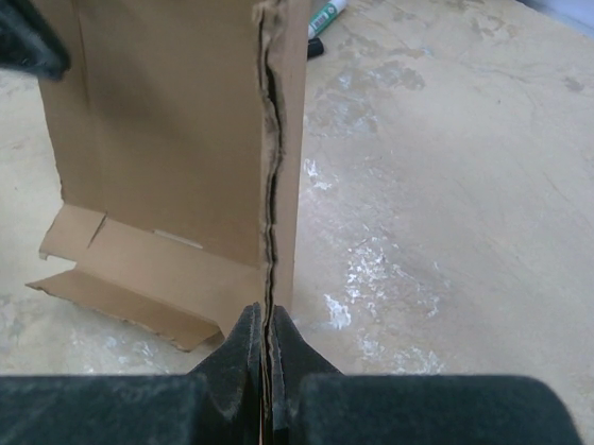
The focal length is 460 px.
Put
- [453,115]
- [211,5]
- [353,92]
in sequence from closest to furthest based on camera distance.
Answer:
[211,5], [453,115], [353,92]

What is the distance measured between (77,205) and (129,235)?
0.072 m

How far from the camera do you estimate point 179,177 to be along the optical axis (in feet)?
1.369

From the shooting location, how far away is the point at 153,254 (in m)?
0.448

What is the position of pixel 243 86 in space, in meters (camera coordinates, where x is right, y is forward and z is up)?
(-0.040, 0.345, 0.102)

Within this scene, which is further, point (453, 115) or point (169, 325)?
point (453, 115)

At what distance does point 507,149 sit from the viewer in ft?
1.517

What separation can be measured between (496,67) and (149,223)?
41.5 centimetres

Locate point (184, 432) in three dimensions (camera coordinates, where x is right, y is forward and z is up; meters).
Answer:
(-0.009, 0.036, -0.017)

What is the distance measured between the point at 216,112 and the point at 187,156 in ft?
0.179

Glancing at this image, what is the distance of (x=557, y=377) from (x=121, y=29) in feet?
1.392

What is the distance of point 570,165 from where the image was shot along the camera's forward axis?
1.454 ft

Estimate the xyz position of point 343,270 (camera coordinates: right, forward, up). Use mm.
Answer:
(41, 414, -43)

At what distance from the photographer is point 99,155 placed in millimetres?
421

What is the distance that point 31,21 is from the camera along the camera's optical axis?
0.840ft

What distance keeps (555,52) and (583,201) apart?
0.659ft

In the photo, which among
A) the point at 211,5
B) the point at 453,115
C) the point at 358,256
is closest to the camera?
the point at 211,5

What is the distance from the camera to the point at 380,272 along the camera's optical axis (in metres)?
0.409

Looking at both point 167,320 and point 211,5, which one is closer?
point 211,5

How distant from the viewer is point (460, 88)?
0.513m

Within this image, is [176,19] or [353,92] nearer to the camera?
[176,19]

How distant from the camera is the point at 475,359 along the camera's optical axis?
0.360m

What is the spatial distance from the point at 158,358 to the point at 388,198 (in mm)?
257
